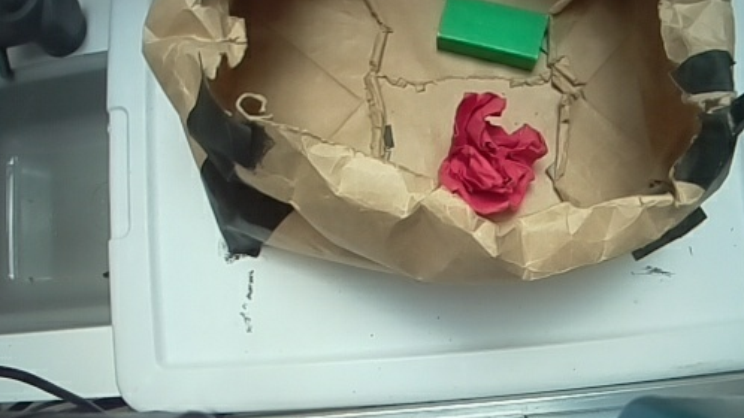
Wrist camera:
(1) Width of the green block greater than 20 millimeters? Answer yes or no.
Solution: Yes.
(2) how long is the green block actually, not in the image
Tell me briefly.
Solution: 62 millimeters end to end.
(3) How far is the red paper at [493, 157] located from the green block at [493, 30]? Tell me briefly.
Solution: Estimated: 81 millimeters.
